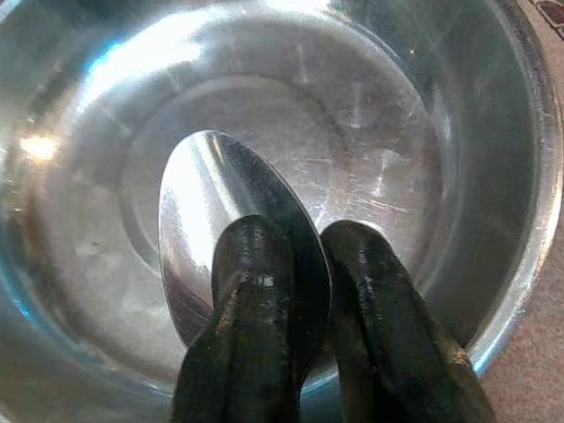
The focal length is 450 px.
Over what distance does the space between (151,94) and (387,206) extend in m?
0.102

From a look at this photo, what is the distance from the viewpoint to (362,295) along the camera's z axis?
0.069 m

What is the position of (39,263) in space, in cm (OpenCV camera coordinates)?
(-8.5, 1.8, 15.1)

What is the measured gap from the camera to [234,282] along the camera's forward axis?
0.251ft

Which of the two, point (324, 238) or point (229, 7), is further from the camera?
point (229, 7)

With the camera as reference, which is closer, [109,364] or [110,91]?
[109,364]

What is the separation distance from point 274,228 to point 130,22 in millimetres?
121

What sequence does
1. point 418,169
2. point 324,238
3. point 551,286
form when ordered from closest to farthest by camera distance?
1. point 324,238
2. point 551,286
3. point 418,169

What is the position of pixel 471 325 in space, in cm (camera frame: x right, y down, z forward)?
(4.2, 2.5, 9.6)

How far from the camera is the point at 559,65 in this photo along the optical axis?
152 mm

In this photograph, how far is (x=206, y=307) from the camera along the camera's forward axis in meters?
0.109

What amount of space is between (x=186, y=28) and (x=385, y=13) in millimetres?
76

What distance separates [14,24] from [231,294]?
0.138 m

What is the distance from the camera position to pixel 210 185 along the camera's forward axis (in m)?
0.116

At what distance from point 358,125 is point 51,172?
11.5cm

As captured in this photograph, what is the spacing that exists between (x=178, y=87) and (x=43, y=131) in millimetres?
54

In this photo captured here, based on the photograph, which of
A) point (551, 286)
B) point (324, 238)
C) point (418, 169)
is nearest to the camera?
point (324, 238)

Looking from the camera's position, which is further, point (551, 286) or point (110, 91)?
point (110, 91)

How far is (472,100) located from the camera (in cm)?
12.8

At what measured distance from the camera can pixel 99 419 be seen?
115mm

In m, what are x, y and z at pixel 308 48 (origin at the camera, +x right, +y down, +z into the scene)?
(0.010, -0.060, 0.163)

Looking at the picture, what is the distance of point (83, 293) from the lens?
14.7 centimetres

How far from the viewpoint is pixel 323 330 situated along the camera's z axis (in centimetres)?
8.2
